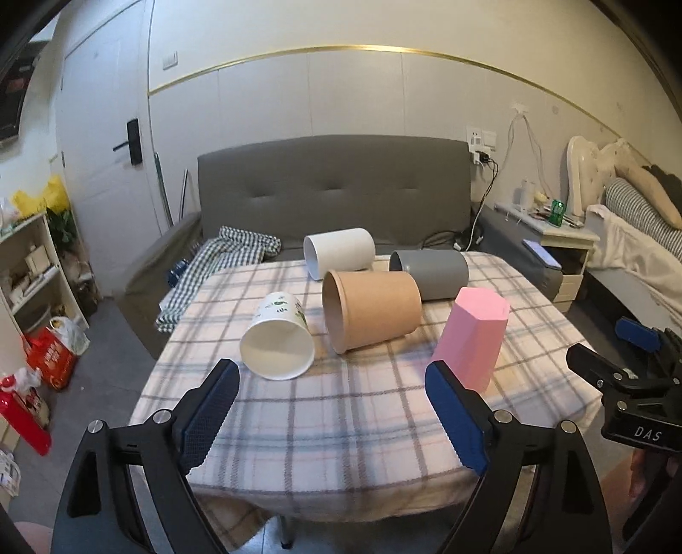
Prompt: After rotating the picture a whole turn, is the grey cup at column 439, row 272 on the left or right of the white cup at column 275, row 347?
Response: right

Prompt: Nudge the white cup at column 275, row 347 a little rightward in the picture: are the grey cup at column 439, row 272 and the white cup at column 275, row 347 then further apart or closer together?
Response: closer together

